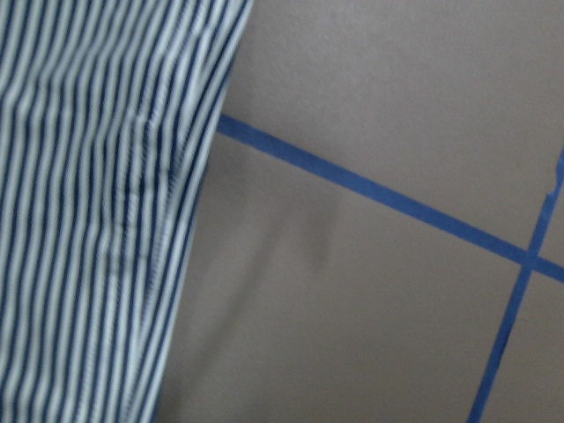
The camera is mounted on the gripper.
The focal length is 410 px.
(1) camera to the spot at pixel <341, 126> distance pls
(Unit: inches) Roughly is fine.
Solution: The distance between the camera and the spot at pixel <341, 126> comes out to 9 inches.
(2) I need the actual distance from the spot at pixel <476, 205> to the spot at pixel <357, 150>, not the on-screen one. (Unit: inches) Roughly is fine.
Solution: Measured in 3D, the distance from the spot at pixel <476, 205> to the spot at pixel <357, 150> is 3 inches.
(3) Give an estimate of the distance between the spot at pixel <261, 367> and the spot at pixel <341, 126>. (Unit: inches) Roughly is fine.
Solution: The spot at pixel <341, 126> lies at a distance from the spot at pixel <261, 367> of about 6 inches.
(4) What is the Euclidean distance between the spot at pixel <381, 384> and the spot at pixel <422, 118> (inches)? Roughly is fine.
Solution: A straight line from the spot at pixel <381, 384> to the spot at pixel <422, 118> would be 6 inches long.
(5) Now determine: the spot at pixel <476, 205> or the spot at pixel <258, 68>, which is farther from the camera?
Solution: Looking at the spot at pixel <476, 205> and the spot at pixel <258, 68>, the one further back is the spot at pixel <476, 205>.
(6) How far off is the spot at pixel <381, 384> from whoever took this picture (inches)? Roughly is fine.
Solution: The estimated depth of the spot at pixel <381, 384> from the camera is 10 inches.
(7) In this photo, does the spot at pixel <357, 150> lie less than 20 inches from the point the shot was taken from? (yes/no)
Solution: Yes.
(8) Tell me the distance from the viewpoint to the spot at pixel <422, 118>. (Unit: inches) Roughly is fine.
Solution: The depth of the spot at pixel <422, 118> is 10 inches.
